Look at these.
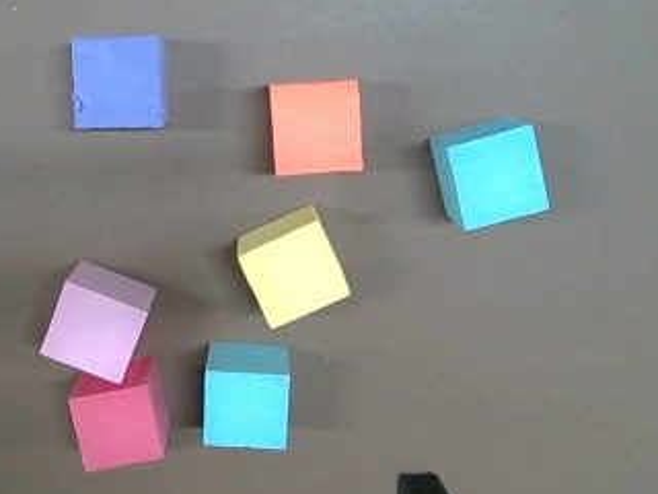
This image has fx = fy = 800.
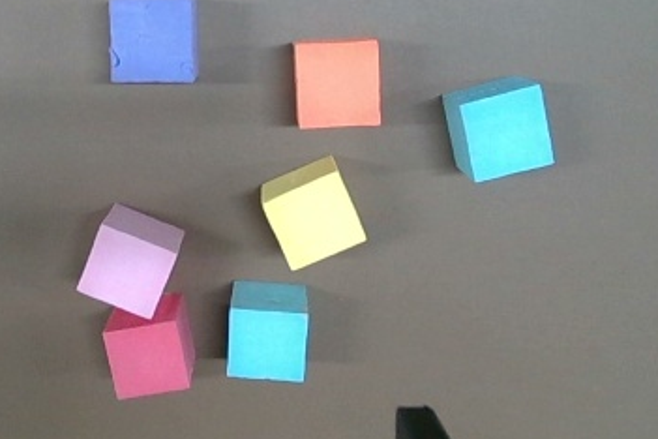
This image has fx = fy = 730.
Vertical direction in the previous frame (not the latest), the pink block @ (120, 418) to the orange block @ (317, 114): up.
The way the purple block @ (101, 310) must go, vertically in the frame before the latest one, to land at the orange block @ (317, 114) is up.
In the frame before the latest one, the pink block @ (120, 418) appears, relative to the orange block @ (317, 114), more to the left.
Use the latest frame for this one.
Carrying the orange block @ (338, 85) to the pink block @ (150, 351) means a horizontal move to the left in the frame.
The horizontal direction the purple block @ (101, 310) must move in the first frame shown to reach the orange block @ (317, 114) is right.
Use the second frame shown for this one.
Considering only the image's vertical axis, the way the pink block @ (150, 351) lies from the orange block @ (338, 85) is down.
